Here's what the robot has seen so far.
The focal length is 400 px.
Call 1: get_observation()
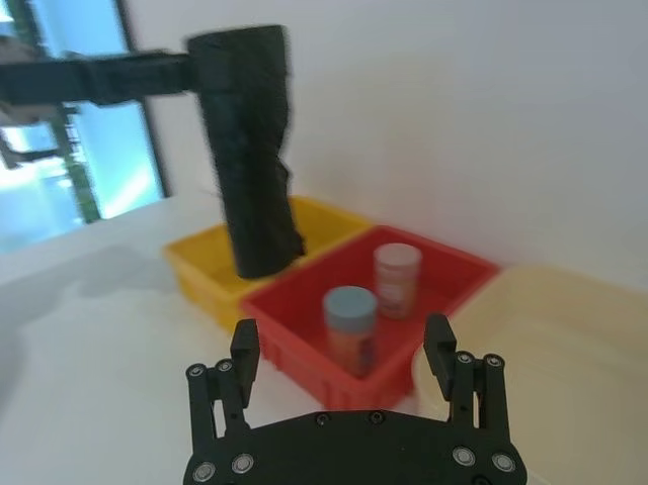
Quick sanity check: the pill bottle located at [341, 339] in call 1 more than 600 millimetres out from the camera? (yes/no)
no
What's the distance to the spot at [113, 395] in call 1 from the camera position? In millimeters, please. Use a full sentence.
The spot at [113, 395] in call 1 sits 412 millimetres from the camera.
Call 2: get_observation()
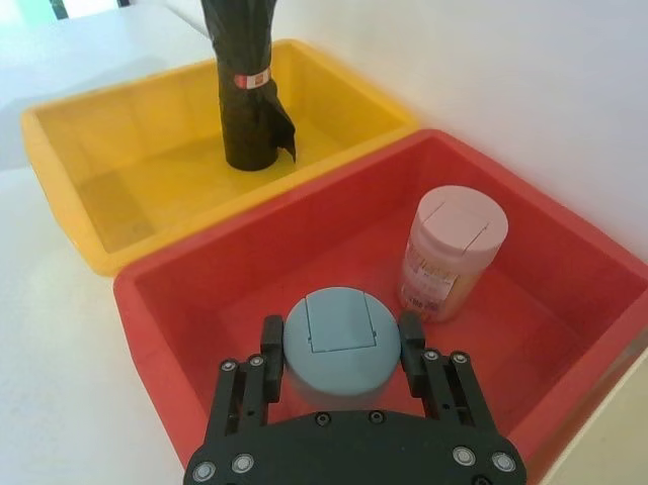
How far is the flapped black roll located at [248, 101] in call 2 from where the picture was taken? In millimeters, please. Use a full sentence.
The camera's distance to the flapped black roll located at [248, 101] in call 2 comes out to 299 millimetres.
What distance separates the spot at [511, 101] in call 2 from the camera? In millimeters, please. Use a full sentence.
The distance between the lens and the spot at [511, 101] in call 2 is 265 millimetres.
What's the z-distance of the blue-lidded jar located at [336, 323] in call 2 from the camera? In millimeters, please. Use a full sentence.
Relative to the camera, the blue-lidded jar located at [336, 323] in call 2 sits at a depth of 173 millimetres.
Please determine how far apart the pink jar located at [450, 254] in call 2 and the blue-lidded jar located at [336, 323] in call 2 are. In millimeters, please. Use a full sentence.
The blue-lidded jar located at [336, 323] in call 2 lies at a distance from the pink jar located at [450, 254] in call 2 of about 76 millimetres.
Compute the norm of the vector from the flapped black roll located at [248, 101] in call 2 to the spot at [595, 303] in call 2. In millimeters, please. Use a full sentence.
The distance from the flapped black roll located at [248, 101] in call 2 to the spot at [595, 303] in call 2 is 271 millimetres.
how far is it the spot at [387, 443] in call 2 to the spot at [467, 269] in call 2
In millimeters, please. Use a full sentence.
Taking depth into account, the spot at [387, 443] in call 2 and the spot at [467, 269] in call 2 are 132 millimetres apart.
